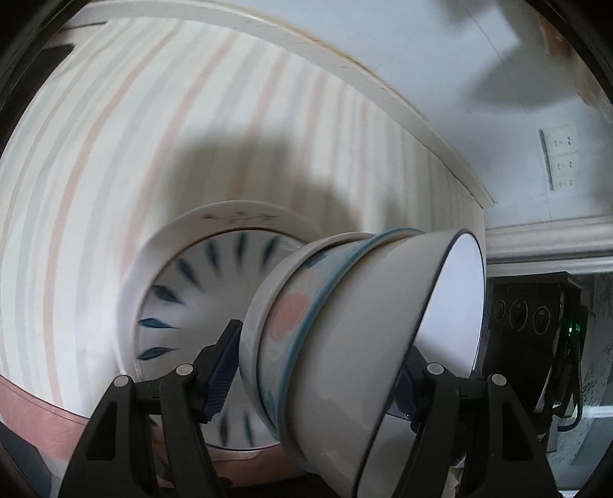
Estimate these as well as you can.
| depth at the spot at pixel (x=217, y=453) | 14.3 centimetres |
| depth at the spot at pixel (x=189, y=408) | 5.5 centimetres |
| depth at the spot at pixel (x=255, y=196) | 21.8 centimetres |
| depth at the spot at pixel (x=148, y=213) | 16.5 centimetres |
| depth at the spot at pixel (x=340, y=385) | 6.0 centimetres |
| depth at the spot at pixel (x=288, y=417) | 7.0 centimetres |
